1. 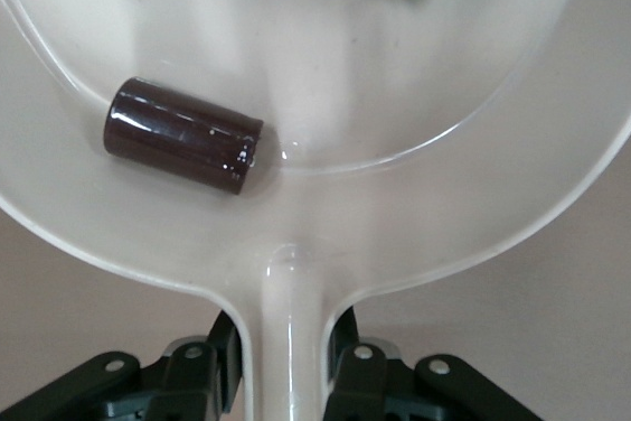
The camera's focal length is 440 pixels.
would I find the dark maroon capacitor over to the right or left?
left
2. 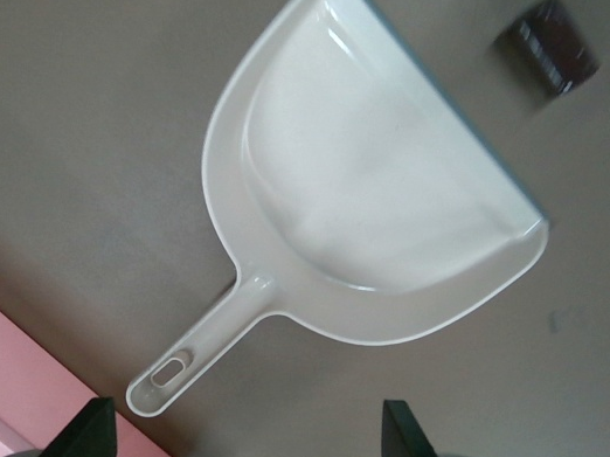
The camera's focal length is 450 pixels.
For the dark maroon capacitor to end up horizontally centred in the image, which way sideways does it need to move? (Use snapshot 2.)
left
